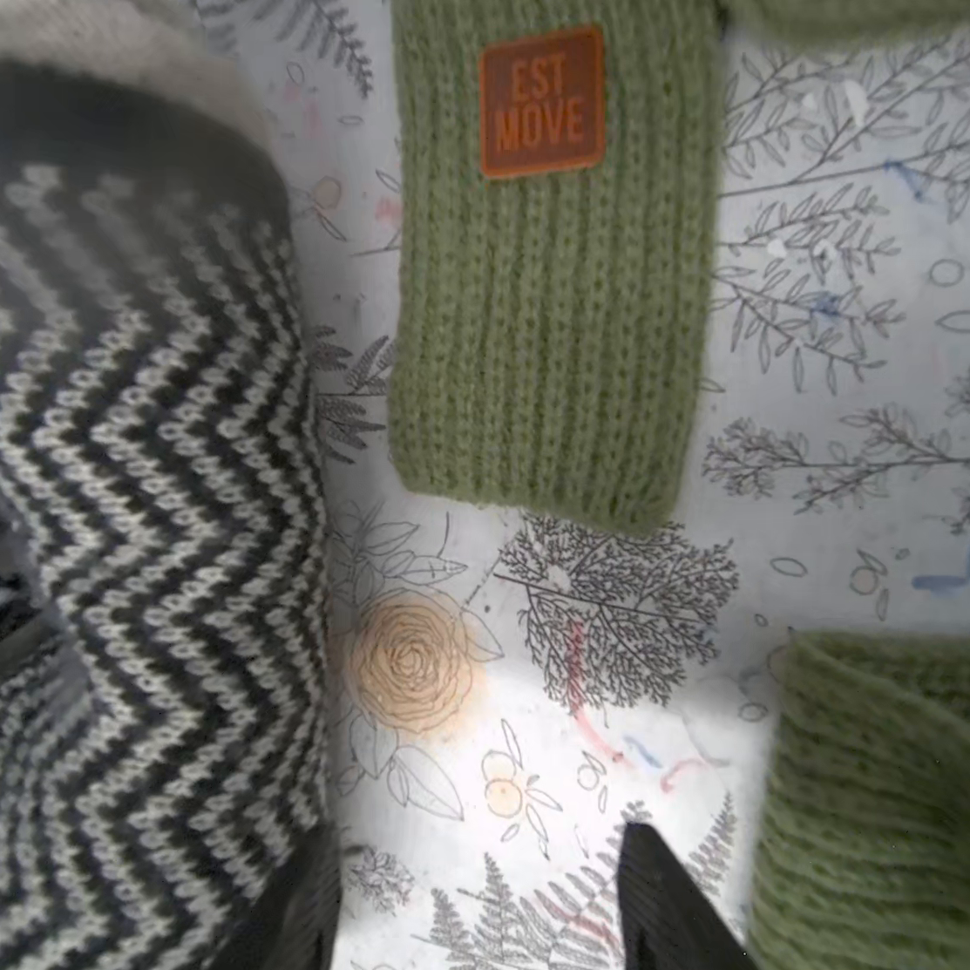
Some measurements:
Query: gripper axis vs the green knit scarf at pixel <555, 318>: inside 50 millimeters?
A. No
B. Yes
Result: A
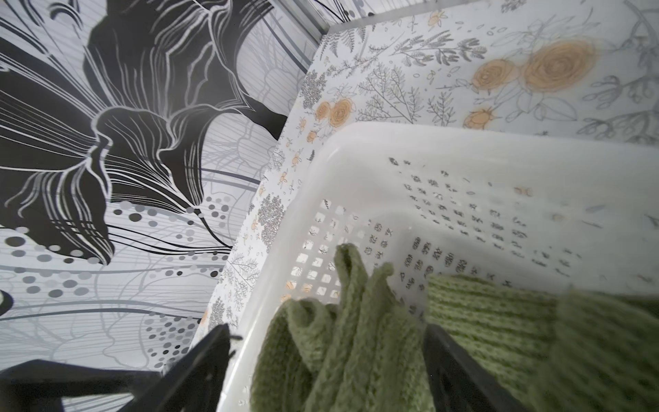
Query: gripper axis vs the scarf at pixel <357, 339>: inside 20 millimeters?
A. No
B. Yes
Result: A
